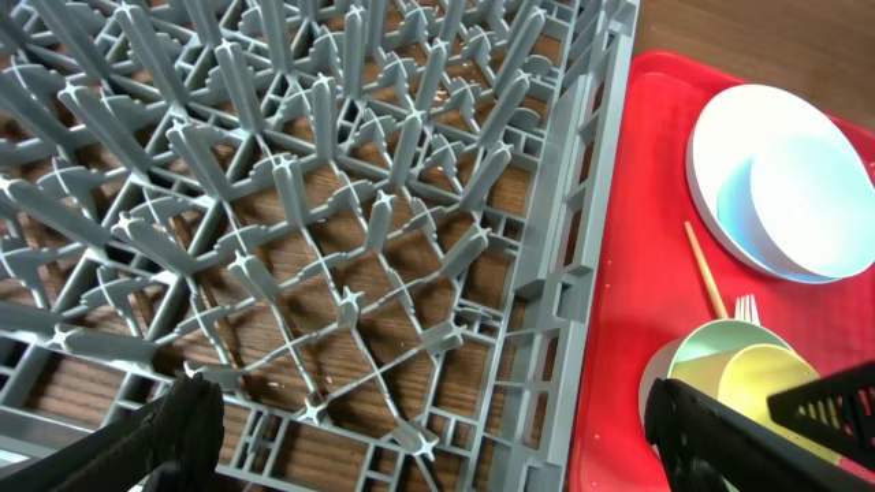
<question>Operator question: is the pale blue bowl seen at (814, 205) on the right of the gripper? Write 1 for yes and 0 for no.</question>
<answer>1</answer>
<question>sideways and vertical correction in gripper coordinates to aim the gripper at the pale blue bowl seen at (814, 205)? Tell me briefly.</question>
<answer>It's 0.311 m to the right and 0.056 m down.</answer>
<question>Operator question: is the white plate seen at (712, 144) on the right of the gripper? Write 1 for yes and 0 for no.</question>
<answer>1</answer>
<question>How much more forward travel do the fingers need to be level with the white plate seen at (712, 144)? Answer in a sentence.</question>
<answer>The forward offset of the white plate seen at (712, 144) from the gripper's fingertips along the tool axis is 0.314 m.</answer>
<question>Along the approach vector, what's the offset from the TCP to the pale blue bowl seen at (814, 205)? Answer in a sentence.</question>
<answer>In the gripper's forward direction, the gap from the tips to the pale blue bowl seen at (814, 205) measures 0.271 m.</answer>
